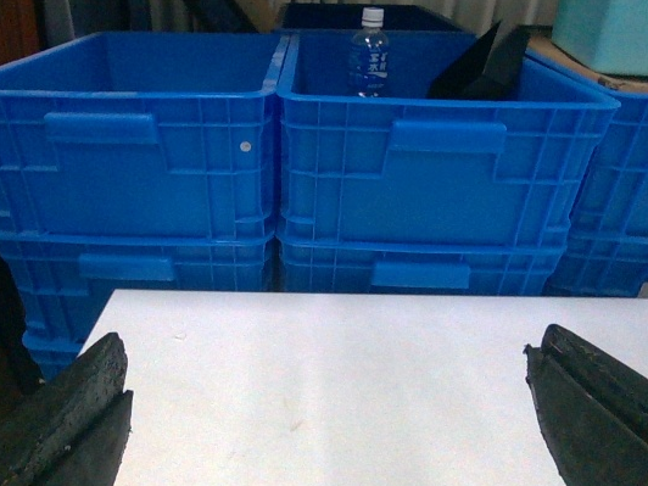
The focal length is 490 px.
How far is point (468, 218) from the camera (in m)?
0.51
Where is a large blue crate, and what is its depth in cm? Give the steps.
Pixel: (353, 268)
Edges: (281, 262), (547, 276)
Apparent size = √((547 - 281)² + (276 - 262)²) = 266 px
Physical size ≈ 29.3 cm
Distance from the camera = focal length × physical size / apparent size = 490 × 29.3 / 266 = 54.0 cm
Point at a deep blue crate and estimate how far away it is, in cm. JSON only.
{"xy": [66, 278], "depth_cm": 55.2}
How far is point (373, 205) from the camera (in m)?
0.50
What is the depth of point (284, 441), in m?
0.38
